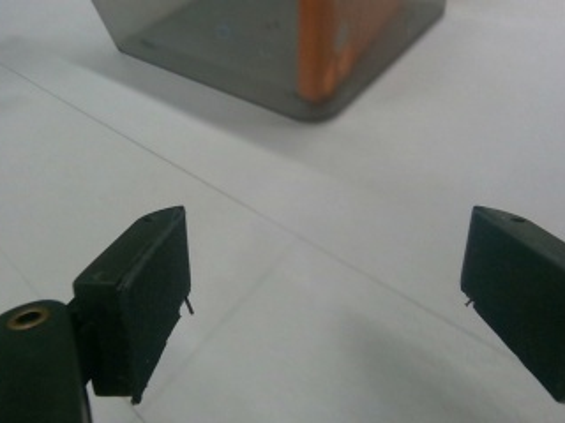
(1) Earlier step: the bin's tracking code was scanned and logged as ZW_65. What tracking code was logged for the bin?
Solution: The logged tracking code was ZW_65.
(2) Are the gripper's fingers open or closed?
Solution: The gripper is open.
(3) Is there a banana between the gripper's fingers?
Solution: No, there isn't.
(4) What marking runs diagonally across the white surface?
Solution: A thin dark line
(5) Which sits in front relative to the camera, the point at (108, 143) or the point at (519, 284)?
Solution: The point at (519, 284)
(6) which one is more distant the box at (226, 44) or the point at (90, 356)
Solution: The box at (226, 44)
